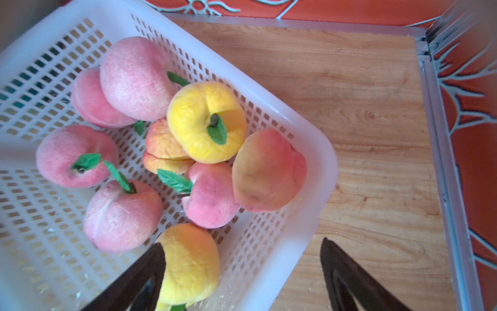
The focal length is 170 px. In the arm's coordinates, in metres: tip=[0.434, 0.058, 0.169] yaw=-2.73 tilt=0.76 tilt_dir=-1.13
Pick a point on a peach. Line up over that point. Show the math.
Peach: at (270, 166)
Spot straight below the gripper: (246, 227)
Gap right in the picture ≈ 0.020 m
Gap up in the picture ≈ 0.051 m
Picture right, in the arm's axes = (cos(yaw), sin(yaw)) = (cos(-2.73), sin(-2.73)) = (-0.916, -0.400)
Picture up, in the arm's axes = (-sin(yaw), cos(yaw)) = (0.400, -0.916)
Move = gap right · picture right + gap up · picture up = 0.020 · (-0.916, -0.400) + 0.051 · (0.400, -0.916) = (0.002, -0.055) m
Target = tip + move = (0.434, 0.058) + (0.002, -0.055) = (0.436, 0.003) m
Distance to move = √(0.002² + (-0.055)²) = 0.055 m
Lined up to begin with (within 0.02 m)? 0.055 ≥ 0.02, so no
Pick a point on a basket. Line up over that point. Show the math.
Basket: at (56, 272)
Spot straight below the gripper: (246, 227)
Gap right in the picture ≈ -0.178 m
Gap up in the picture ≈ -0.035 m
Picture right, in the arm's axes = (cos(yaw), sin(yaw)) = (cos(-2.73), sin(-2.73)) = (-0.916, -0.400)
Picture up, in the arm's axes = (-sin(yaw), cos(yaw)) = (0.400, -0.916)
Move = gap right · picture right + gap up · picture up = -0.178 · (-0.916, -0.400) + (-0.035) · (0.400, -0.916) = (0.149, 0.103) m
Target = tip + move = (0.434, 0.058) + (0.149, 0.103) = (0.583, 0.161) m
Distance to move = √(0.149² + 0.103²) = 0.181 m
Lined up to begin with (within 0.02 m)? 0.181 ≥ 0.02, so no
